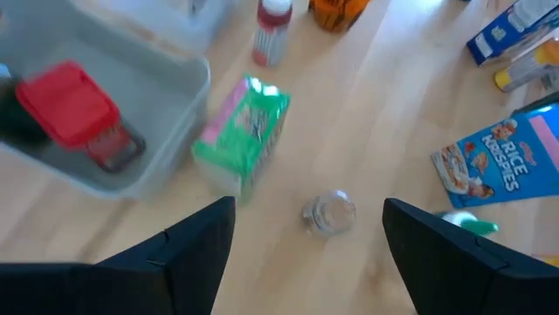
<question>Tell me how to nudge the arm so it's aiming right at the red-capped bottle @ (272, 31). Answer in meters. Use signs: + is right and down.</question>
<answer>-0.021, -0.080</answer>
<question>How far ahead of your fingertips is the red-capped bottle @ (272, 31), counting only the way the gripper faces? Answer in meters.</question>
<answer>0.219</answer>
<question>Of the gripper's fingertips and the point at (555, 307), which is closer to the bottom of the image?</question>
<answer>the point at (555, 307)</answer>
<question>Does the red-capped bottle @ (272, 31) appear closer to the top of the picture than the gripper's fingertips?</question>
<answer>yes</answer>
